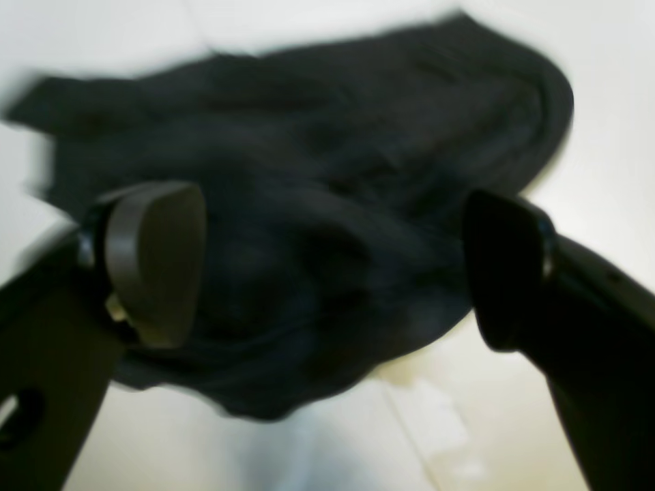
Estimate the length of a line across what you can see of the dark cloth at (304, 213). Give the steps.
Physical span ≈ 20.4 cm
Edge pixels: (280, 52), (331, 394)
Span in pixels = sqrt((331 - 280)^2 + (394 - 52)^2) = 346 px
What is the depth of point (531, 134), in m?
0.194
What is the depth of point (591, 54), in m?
0.185
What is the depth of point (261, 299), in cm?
20.8
